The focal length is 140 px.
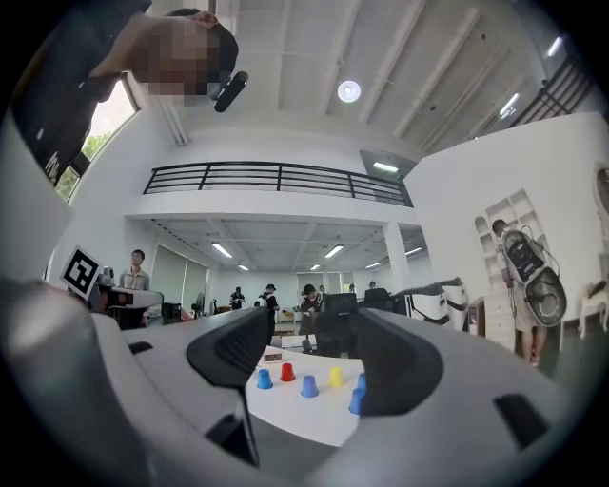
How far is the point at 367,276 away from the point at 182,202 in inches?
255.06

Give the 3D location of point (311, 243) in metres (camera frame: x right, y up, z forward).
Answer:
(0.047, -0.129, 4.117)

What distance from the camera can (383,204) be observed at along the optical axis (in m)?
2.578

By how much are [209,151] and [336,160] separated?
307.8cm

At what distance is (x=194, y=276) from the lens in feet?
14.181

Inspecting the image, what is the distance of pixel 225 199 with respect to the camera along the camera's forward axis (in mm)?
2005

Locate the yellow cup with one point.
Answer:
[336,376]

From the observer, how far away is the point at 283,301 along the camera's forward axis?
579.4 cm

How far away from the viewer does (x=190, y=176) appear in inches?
88.57

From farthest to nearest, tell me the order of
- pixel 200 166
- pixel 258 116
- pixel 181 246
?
pixel 181 246, pixel 258 116, pixel 200 166

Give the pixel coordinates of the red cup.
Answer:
(287, 372)

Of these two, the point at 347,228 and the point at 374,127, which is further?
the point at 374,127

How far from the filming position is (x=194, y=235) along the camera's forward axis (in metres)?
3.156

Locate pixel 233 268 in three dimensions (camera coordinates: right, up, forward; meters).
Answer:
(-3.347, -1.281, 5.749)

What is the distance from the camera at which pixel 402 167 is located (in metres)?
4.949

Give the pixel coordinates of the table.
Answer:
[305, 424]

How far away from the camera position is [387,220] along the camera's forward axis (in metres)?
2.490

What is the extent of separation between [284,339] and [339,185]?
9.743 feet

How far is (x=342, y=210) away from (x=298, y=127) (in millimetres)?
2754

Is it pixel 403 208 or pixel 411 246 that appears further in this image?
pixel 411 246
